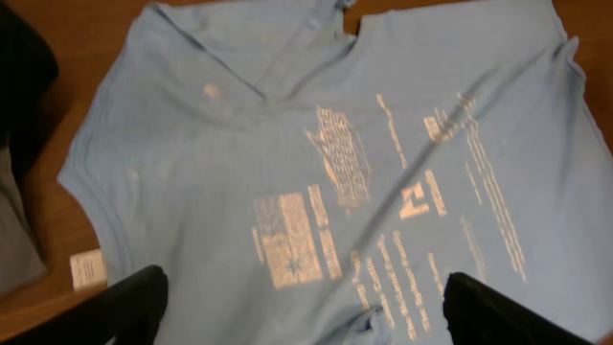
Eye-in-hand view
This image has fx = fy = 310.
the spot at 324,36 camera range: 377 millimeters.
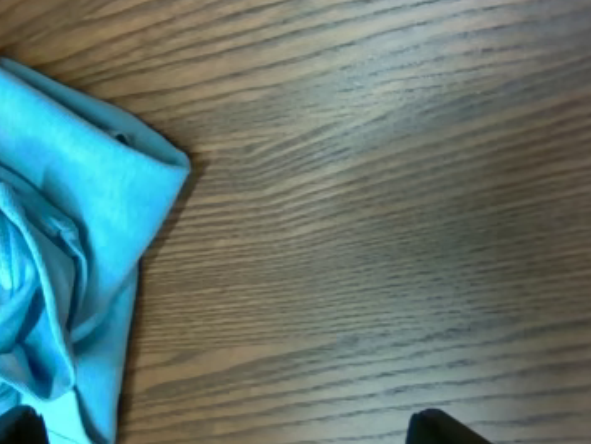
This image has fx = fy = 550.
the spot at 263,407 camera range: 260 millimeters.
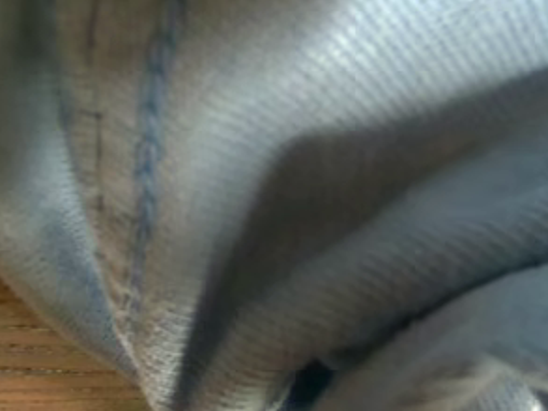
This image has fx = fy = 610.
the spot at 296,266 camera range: 61 millimeters.
